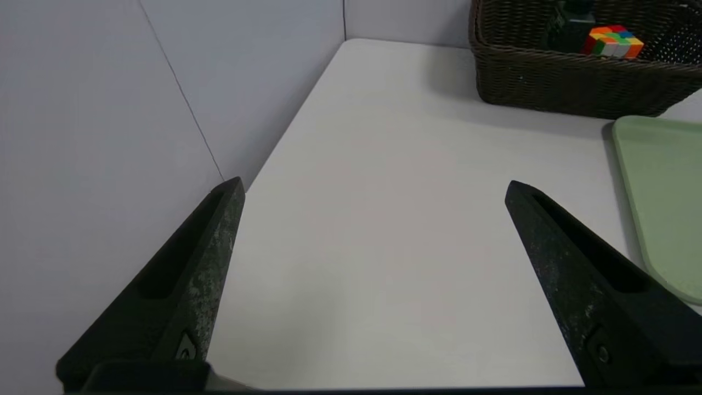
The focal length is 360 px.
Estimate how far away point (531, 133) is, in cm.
46.4
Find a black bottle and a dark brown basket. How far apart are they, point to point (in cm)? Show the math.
Black bottle: at (571, 22), depth ≈ 47.7 cm
Dark brown basket: at (590, 85), depth ≈ 43.4 cm
Offset across the image ≈ 10.0 cm
Depth offset = 47.7 − 43.4 = 4.3 cm
Straight-line distance = √(offset across the image² + depth offset²) = √(10.0² + 4.3²) = 10.9 cm
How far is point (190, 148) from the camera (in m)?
0.37
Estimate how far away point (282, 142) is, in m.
0.48
